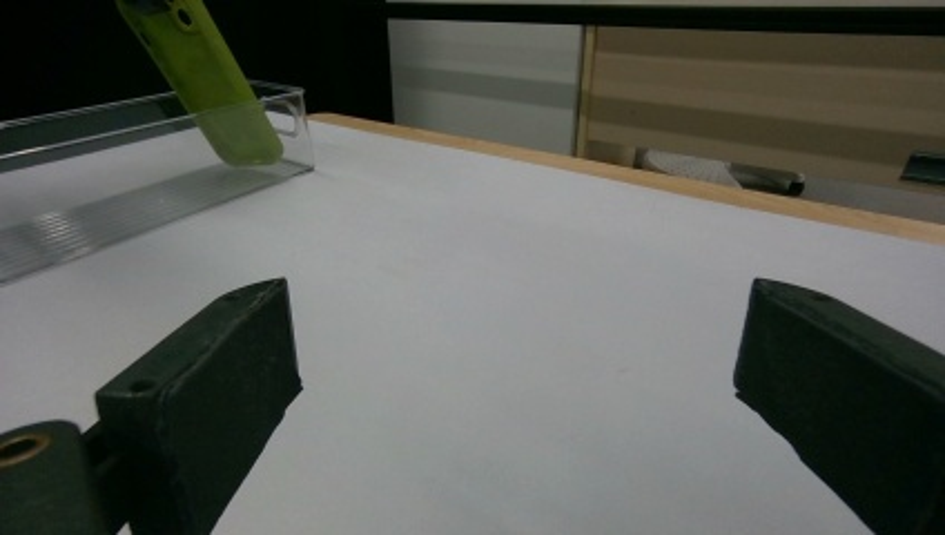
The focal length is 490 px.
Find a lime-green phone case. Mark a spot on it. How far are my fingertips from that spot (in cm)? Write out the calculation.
Where the fingertips would meet: pixel (510, 295), depth ~ 11.2 cm
Lime-green phone case: pixel (172, 25), depth ~ 36.8 cm
Ahead = object depth - fingertip depth = 36.8 - 11.2 = 25.6 cm
Right of the fingertips ~ -23.8 cm
Down from the fingertips ~ -19.2 cm
Straight-line distance = sqrt(ahead**2 + right**2 + down**2) = sqrt(25.6**2 + (-23.8)**2 + (-19.2)**2) = 39.9 cm
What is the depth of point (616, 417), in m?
0.20
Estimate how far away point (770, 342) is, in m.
0.09
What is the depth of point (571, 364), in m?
0.23
